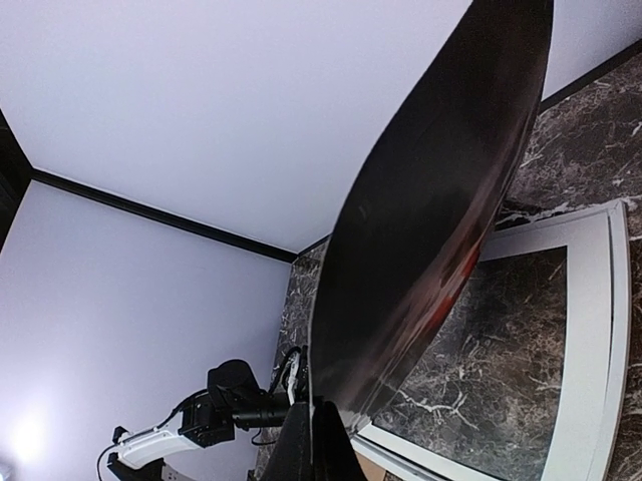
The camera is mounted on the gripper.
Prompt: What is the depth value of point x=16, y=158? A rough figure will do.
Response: 211 centimetres

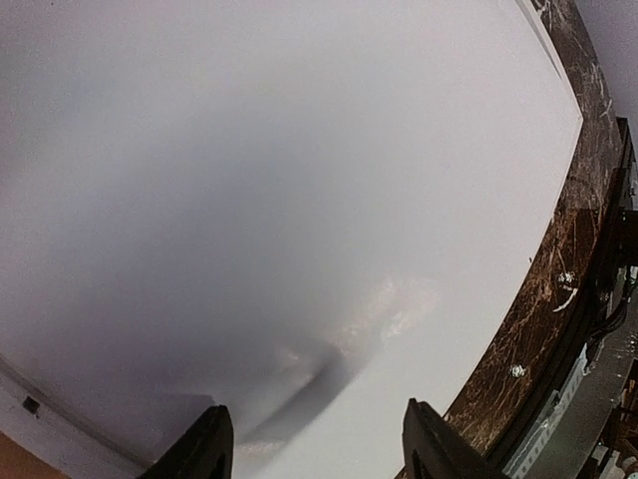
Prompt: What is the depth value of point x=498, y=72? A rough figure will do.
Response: 16 centimetres

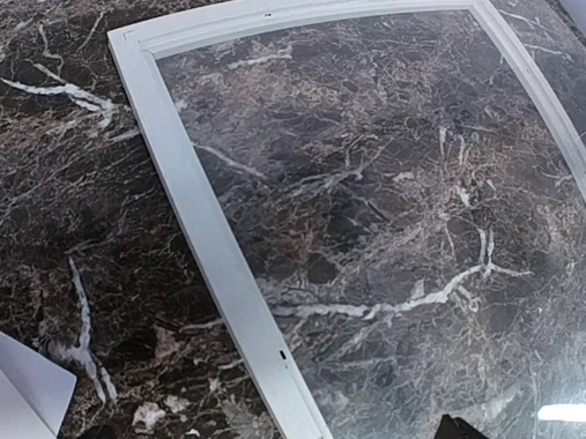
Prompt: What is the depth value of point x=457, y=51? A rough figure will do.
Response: 29 centimetres

